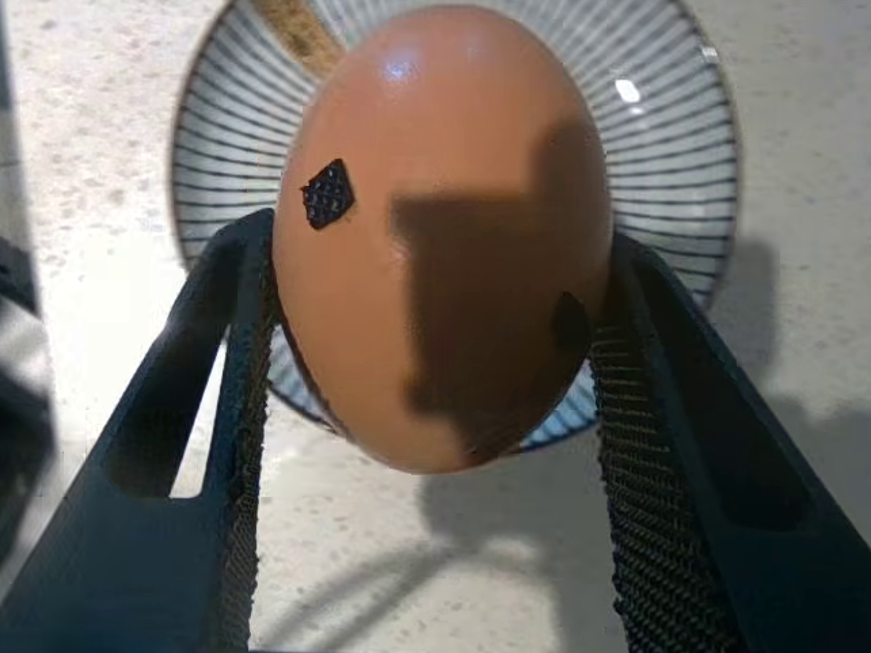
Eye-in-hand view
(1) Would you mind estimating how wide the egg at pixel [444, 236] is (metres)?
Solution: Close to 0.042m.
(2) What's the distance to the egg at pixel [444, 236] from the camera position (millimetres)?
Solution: About 95mm.
